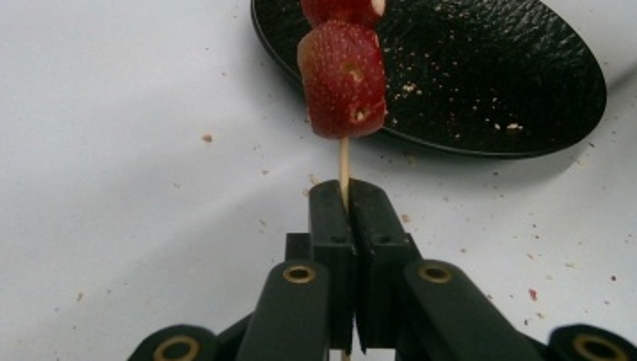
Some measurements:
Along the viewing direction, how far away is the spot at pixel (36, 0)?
about 8.5 in
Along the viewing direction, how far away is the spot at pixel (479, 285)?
about 6.1 in
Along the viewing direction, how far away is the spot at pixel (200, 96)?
about 7.6 in
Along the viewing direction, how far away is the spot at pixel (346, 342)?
about 3.1 in
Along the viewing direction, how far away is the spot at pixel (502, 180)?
about 7.7 in
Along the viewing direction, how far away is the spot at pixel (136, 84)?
about 7.5 in
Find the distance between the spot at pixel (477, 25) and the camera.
about 10.5 in
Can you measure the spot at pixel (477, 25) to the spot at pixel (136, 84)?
about 8.7 in
